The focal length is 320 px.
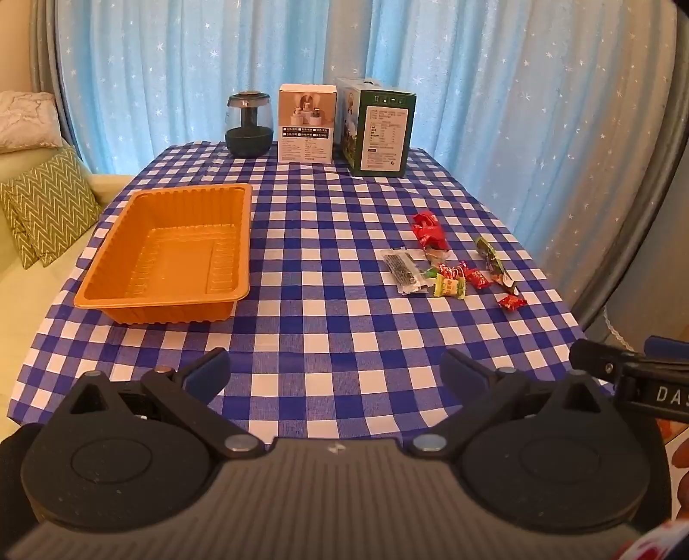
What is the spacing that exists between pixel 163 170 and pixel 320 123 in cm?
40.3

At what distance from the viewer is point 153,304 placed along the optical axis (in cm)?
29.5

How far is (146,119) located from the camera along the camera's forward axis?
1.024 metres

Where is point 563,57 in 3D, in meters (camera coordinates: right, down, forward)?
(0.714, -0.675, 0.646)

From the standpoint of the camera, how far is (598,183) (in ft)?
2.958

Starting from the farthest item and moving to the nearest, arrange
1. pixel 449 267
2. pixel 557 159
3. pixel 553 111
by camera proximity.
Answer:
pixel 557 159 → pixel 553 111 → pixel 449 267

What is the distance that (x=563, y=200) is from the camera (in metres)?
1.015

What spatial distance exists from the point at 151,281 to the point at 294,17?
908 millimetres

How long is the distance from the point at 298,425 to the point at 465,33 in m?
1.081

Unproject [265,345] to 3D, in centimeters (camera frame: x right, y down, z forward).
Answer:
(-8.0, 8.2, 35.1)

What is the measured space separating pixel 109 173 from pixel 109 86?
1.424ft

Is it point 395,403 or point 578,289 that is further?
point 578,289

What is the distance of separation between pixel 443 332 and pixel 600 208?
110.4 centimetres

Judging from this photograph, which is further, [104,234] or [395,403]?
[104,234]

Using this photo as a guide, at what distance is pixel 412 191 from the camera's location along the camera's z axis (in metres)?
0.676

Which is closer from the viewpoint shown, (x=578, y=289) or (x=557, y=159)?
(x=557, y=159)

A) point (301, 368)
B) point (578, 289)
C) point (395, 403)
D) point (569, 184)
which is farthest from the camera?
point (578, 289)

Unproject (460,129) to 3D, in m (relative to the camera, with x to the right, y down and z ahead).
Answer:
(0.413, -0.473, 0.938)

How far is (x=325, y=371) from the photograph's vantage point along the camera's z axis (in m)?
0.332

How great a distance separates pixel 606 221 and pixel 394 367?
3.910 ft

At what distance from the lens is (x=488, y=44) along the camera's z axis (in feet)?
2.352

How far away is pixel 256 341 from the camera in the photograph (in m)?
0.354

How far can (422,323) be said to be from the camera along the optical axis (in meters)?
0.395
